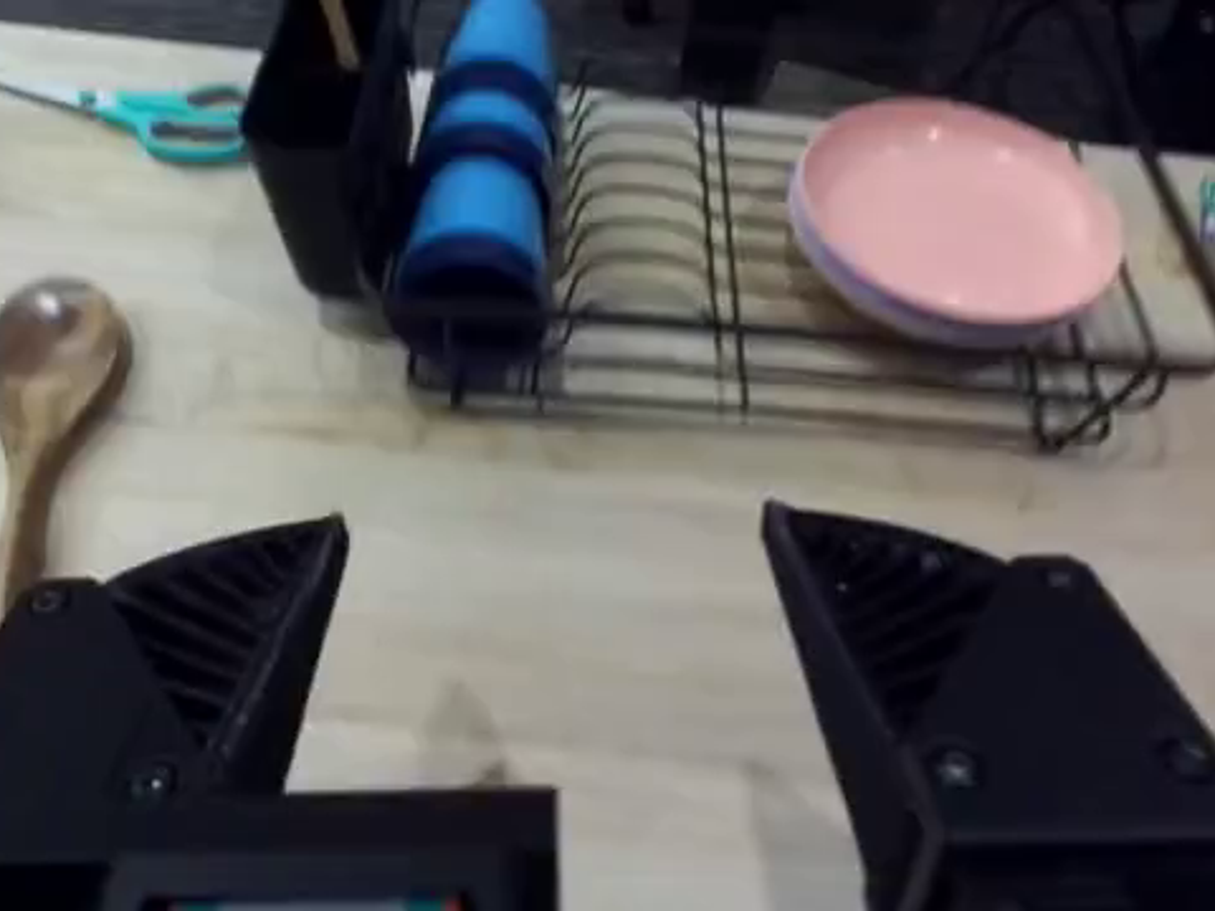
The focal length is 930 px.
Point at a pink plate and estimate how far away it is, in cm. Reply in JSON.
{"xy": [958, 216], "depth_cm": 54.8}
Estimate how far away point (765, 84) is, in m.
1.829
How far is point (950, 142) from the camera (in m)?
0.566
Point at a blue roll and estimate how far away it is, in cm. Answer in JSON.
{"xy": [477, 142], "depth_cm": 47.0}
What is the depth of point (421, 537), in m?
0.446
